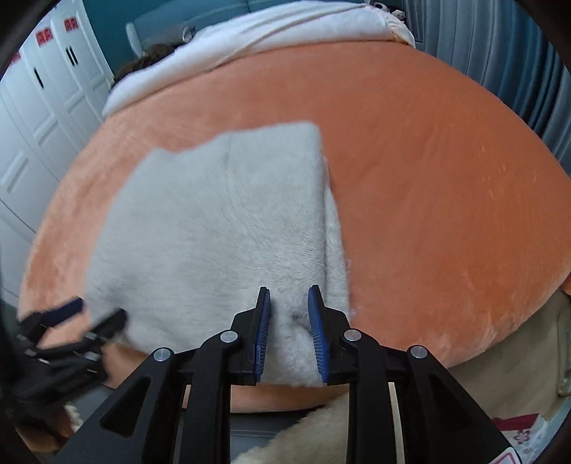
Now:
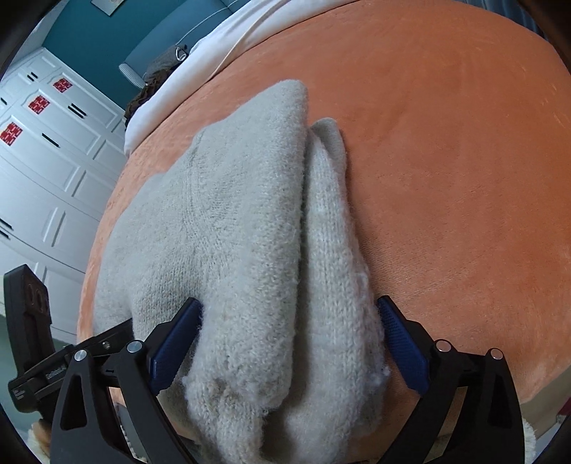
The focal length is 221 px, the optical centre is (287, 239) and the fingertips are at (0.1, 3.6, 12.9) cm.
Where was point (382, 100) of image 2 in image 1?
[362, 152]
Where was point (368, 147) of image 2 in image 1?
[344, 185]
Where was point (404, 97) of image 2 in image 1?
[378, 154]
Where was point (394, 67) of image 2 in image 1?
[378, 127]
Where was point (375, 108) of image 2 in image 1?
[355, 157]
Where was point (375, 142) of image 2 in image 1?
[349, 182]
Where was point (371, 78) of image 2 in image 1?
[357, 132]
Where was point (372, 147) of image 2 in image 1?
[347, 185]
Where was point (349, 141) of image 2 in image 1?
[332, 177]
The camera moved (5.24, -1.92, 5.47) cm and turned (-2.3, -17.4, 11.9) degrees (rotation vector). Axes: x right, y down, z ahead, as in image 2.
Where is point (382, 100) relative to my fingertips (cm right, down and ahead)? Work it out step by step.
Same point in image 1: (362, 152)
Lens distortion: too large to triangulate
Depth by eye: about 14.9 cm
Right of the camera: about 8.2 cm
Down from the camera: about -12.0 cm
From the fingertips = (right, down, depth) - fingertips = (8.2, -12.0, 14.9) - (0.1, 3.6, 12.9) = (8.1, -15.6, 2.0) cm
Between the fingers? no
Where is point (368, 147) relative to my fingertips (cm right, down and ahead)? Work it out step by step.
Same point in image 1: (344, 185)
Lens distortion: too large to triangulate
Depth by eye: about 13.6 cm
Right of the camera: about 5.6 cm
Down from the camera: about -6.4 cm
From the fingertips = (right, down, depth) - fingertips = (5.6, -6.4, 13.6) - (0.1, 3.6, 12.9) = (5.5, -10.0, 0.7) cm
Between the fingers? no
